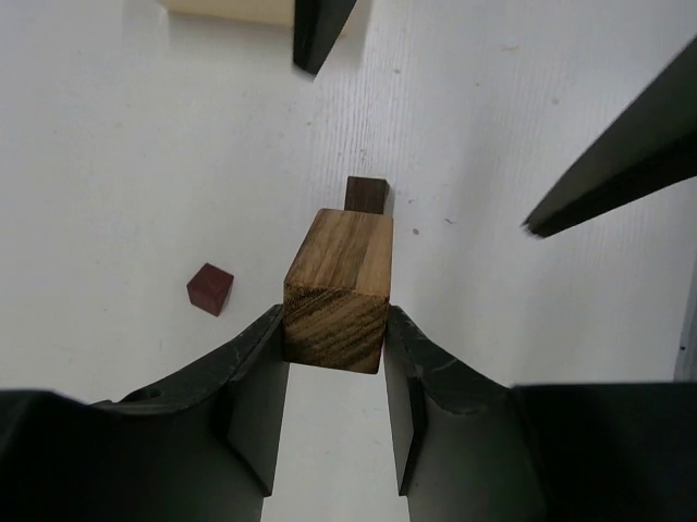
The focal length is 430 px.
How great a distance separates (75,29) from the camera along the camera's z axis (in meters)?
0.384

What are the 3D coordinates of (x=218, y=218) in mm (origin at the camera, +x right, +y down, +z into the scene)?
(-117, -43, 373)

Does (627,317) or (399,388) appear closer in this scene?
(399,388)

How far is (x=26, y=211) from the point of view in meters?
0.405

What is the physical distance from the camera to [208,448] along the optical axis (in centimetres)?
6.6

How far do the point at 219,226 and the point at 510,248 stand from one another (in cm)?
24.4

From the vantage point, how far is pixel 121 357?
0.398 m

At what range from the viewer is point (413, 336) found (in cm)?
10.9

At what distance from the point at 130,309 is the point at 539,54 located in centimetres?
40.8

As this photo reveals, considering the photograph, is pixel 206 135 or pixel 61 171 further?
pixel 61 171

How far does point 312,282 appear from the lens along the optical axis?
0.400 feet

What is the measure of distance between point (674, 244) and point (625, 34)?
6.25 inches

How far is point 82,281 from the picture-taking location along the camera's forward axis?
0.400 m

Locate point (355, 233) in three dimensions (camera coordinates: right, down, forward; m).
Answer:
(0.001, -0.012, 0.149)

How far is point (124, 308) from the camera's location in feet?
1.293

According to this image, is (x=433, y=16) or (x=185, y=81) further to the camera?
(x=185, y=81)

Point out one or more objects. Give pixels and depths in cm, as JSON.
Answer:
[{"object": "dark brown flat block", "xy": [367, 194], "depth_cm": 32.1}, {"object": "small dark red cube", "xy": [209, 288], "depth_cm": 36.3}, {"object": "pale striped wood block", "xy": [340, 281], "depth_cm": 12.4}]

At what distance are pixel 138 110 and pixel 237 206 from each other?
128mm
